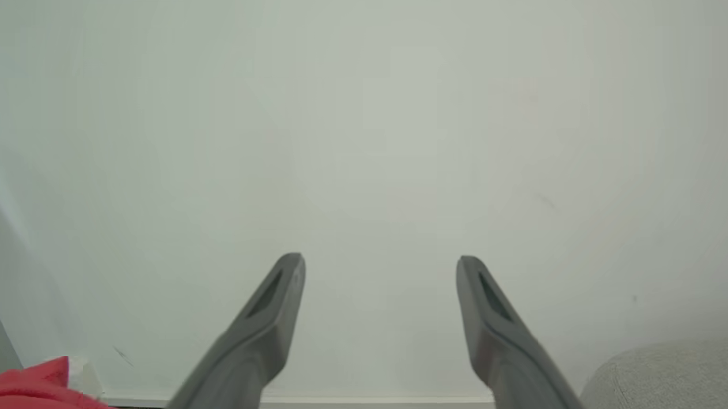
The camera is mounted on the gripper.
Question: Which object has the greater depth, the surface at column 484, row 304 or the surface at column 213, row 311?
Answer: surface at column 213, row 311

Question: distance from camera to the surface at column 66, row 37, in millimetres? Leave out the unit.
Answer: 698

Question: i need the depth for the surface at column 168, row 230
(in millimetres) Leave out the unit.
Answer: 744

Question: Compute the depth of the surface at column 51, row 129 in camera coordinates. (in millimetres) Leave out the unit.
Answer: 750

Question: Depth reading at the surface at column 55, row 93, in millimetres? Leave out the unit.
Answer: 729

